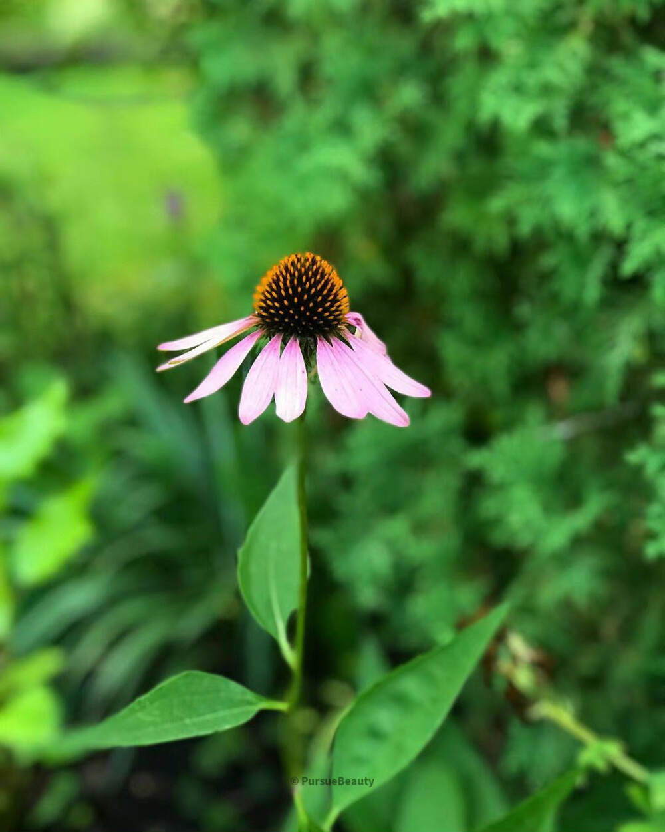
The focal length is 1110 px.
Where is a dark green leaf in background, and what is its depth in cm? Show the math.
Location: (404, 711)
Edges: (332, 805), (502, 606)
Size in the image = √((502 − 332)² + (805 − 606)²) = 262 px
Real size ≈ 9.1 cm
Depth = focal length × real size / size in the image = 1110 × 9.1 / 262 = 38.6 cm
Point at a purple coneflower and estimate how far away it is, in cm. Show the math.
Location: (312, 333)
Edges: (159, 345), (426, 388)
Size in the image = √((426 − 159)² + (388 − 345)²) = 270 px
Real size ≈ 8.4 cm
Depth = focal length × real size / size in the image = 1110 × 8.4 / 270 = 34.5 cm
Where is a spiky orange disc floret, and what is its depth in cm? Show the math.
Location: (302, 298)
Edges: (255, 299), (348, 297)
Size in the image = √((348 − 255)² + (299 − 297)²) = 93 px
Real size ≈ 3.0 cm
Depth = focal length × real size / size in the image = 1110 × 3.0 / 93 = 35.8 cm
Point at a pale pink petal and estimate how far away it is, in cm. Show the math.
Location: (210, 335)
Edges: (158, 349), (258, 321)
Size in the image = √((258 − 158)² + (349 − 321)²) = 104 px
Real size ≈ 3.3 cm
Depth = focal length × real size / size in the image = 1110 × 3.3 / 104 = 35.2 cm
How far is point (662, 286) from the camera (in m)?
0.442
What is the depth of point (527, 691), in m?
0.472
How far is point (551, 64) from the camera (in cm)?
50.2
